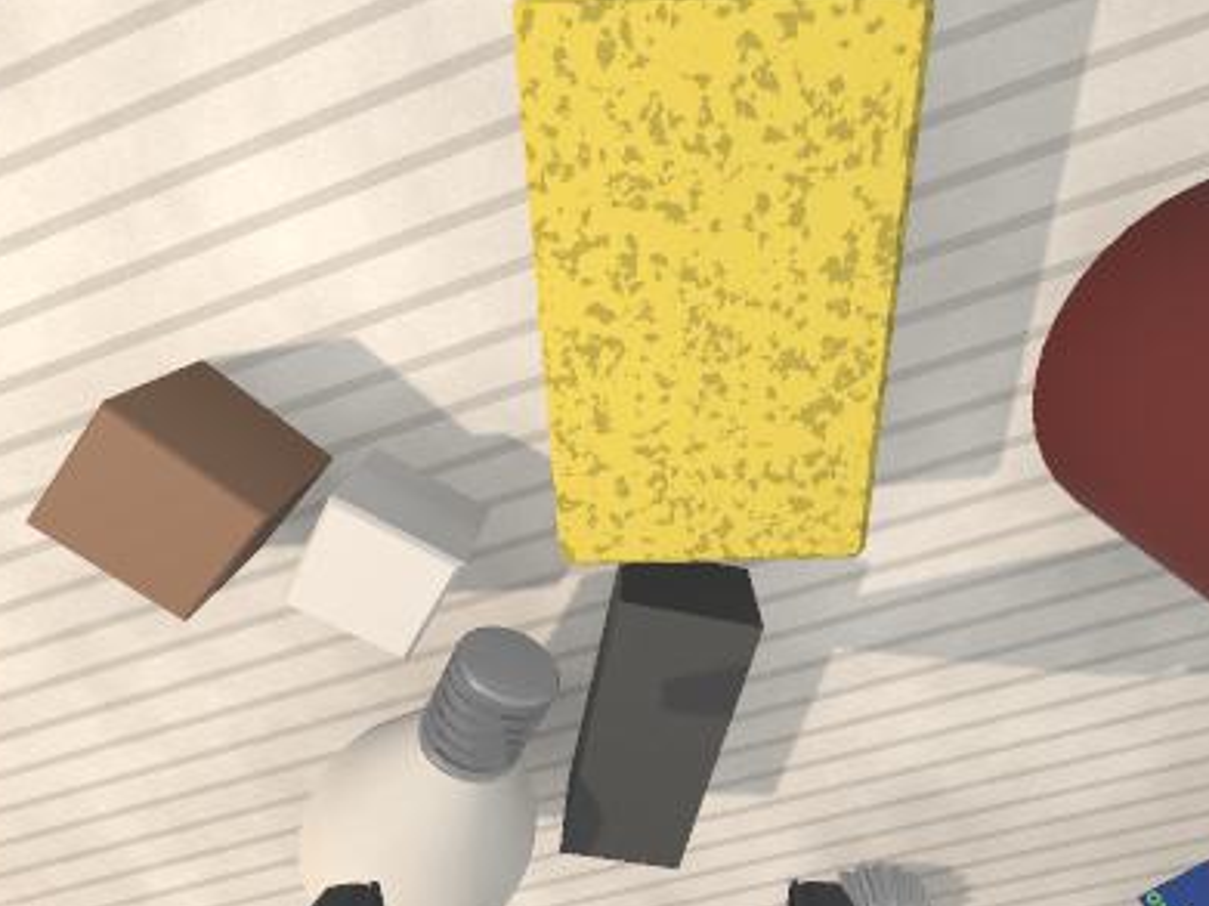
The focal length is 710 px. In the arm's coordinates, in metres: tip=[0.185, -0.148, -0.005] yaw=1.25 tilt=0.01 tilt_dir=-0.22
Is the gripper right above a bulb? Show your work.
Bulb: pixel (437, 799)
Where the gripper would land: (601, 704)
Error right in the image ≈ -0.036 m
Error up in the image ≈ -0.011 m
Image right, in the arm's axes = (cos(yaw), sin(yaw)) = (cos(1.25), sin(1.25)) = (0.315, 0.949)
Image up, in the arm's axes = (-sin(yaw), cos(yaw)) = (-0.949, 0.315)
Move = error right × image right + error up × image up = -0.036 × (0.315, 0.949) + (-0.011) × (-0.949, 0.315) = (-0.001, -0.038) m
Target = tip + move = (0.185, -0.148) + (-0.001, -0.038) = (0.184, -0.186) m
Distance to move = √((-0.001)² + (-0.038)²) = 0.038 m
Lined up (within 0.02 m)? 0.038 ≥ 0.02, so no
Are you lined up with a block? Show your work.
Block: pixel (660, 709)
Where the gripper would land: (601, 704)
Error right in the image ≈ 0.014 m
Error up in the image ≈ -0.002 m
Image right, in the arm's axes = (cos(yaw), sin(yaw)) = (cos(1.25), sin(1.25)) = (0.315, 0.949)
Image up, in the arm's axes = (-sin(yaw), cos(yaw)) = (-0.949, 0.315)
Move = error right × image right + error up × image up = 0.014 × (0.315, 0.949) + (-0.002) × (-0.949, 0.315) = (0.006, 0.013) m
Target = tip + move = (0.185, -0.148) + (0.006, 0.013) = (0.191, -0.135) m
Distance to move = √(0.006² + 0.013²) = 0.014 m
Lined up (within 0.02 m)? 0.014 < 0.02, so yes
